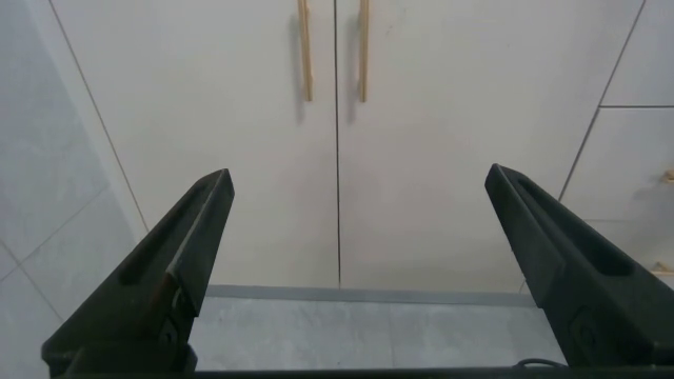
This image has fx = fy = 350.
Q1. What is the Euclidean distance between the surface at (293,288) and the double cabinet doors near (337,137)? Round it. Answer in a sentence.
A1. From the surface at (293,288) to the double cabinet doors near (337,137) it is 18 in.

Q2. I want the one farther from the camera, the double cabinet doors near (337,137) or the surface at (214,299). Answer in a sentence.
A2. Measured from the camera, the farther of the double cabinet doors near (337,137) and the surface at (214,299) is the surface at (214,299).

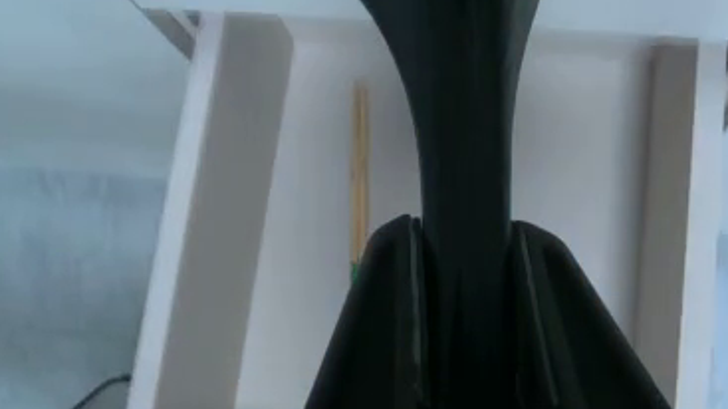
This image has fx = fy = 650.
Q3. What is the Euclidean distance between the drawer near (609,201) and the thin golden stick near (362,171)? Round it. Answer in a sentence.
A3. From the drawer near (609,201) to the thin golden stick near (362,171) it is 8 in.

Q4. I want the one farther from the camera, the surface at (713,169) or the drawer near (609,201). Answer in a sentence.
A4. Measured from the camera, the farther of the surface at (713,169) and the drawer near (609,201) is the drawer near (609,201).

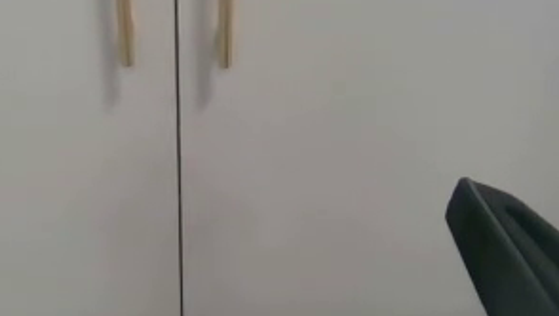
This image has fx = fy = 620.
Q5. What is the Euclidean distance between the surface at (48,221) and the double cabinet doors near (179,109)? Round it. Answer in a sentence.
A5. From the surface at (48,221) to the double cabinet doors near (179,109) it is 7 in.

